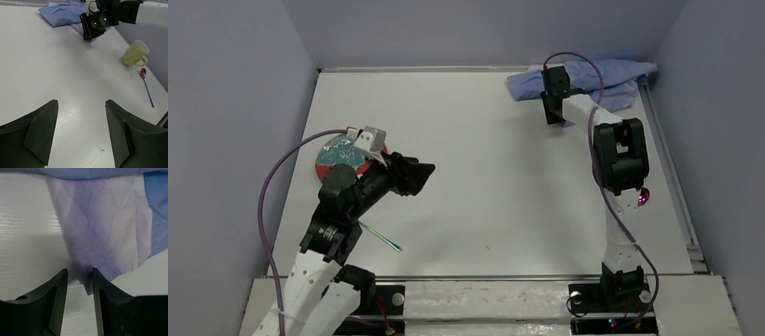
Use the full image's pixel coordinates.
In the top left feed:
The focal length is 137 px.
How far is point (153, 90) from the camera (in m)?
0.675
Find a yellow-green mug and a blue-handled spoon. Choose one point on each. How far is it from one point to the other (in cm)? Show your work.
Yellow-green mug: at (134, 54), depth ≈ 61.2 cm
Blue-handled spoon: at (146, 87), depth ≈ 66.2 cm
Gap across the image ≈ 16.7 cm
Depth gap = 66.2 − 61.2 = 5.0 cm
Total distance = √(gap across the image² + depth gap²) = √(16.7² + 5.0²) = 17.4 cm
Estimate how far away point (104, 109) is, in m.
0.475
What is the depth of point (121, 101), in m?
0.534
